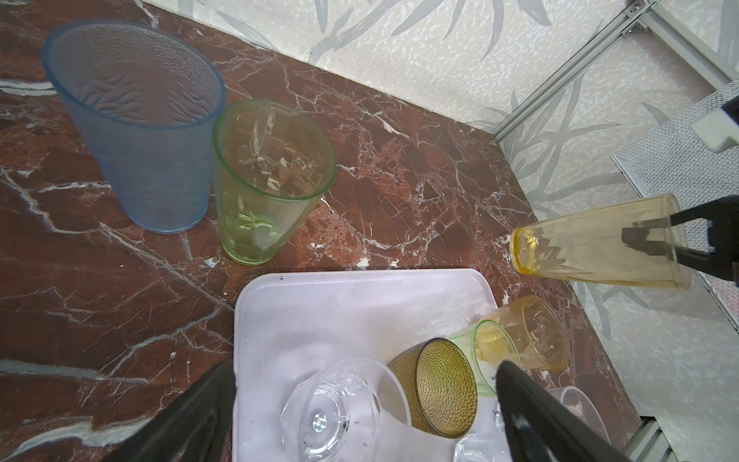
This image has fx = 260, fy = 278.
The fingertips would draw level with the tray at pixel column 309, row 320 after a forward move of 14.3 cm.
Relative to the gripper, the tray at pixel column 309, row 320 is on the left.
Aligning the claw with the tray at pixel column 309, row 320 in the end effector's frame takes 6.2 cm to the left and 11.6 cm down.
